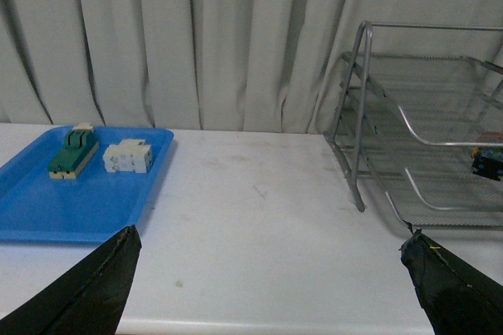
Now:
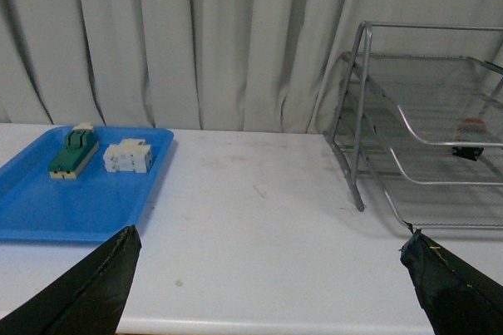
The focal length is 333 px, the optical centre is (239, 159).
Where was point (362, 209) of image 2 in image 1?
[362, 210]
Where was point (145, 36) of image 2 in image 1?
[145, 36]
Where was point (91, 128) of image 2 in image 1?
[91, 128]
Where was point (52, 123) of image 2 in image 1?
[52, 123]
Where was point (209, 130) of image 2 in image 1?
[209, 131]
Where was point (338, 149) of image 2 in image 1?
[339, 149]
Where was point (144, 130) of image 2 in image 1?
[144, 131]
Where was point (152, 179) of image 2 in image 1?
[152, 179]
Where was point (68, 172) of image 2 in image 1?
[68, 172]
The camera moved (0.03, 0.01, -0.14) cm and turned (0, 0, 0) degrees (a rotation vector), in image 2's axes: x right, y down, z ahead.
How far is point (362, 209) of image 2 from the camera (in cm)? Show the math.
In image 1: (362, 210)
Lens distortion: small
With the camera's turn undone = (362, 210) rotated by (0, 0, 0) degrees = (362, 210)
Shift in y = 210 - 209 = 1 px, too small to triangulate
Estimated depth: about 52.8 cm
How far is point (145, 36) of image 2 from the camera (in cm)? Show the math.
In image 1: (145, 36)
Lens distortion: small
With the camera's turn undone = (145, 36) rotated by (0, 0, 0) degrees = (145, 36)
Shift in x = 145 - 145 = 0 px, too small to triangulate
Estimated depth: about 63.8 cm
